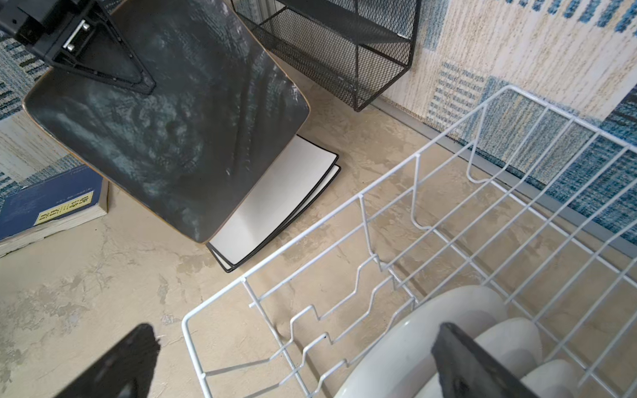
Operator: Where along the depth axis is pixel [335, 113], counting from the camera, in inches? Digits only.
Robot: 21
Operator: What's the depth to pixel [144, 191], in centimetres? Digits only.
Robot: 28
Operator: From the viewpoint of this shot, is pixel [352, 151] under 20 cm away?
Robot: No
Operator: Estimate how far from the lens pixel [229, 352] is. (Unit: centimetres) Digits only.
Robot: 34
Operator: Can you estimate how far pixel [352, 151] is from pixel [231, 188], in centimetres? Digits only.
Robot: 23
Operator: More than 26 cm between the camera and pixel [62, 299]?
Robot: Yes
